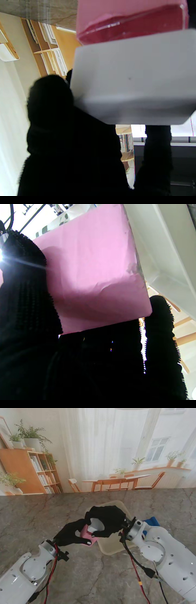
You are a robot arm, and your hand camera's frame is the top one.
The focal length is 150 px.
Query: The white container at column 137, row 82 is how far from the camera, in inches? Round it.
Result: 3 in
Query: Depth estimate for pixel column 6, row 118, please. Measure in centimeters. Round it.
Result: 37 cm
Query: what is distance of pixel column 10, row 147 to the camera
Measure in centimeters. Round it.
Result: 37 cm
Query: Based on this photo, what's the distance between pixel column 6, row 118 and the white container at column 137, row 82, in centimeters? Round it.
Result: 39 cm
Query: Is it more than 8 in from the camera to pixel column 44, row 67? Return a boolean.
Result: true
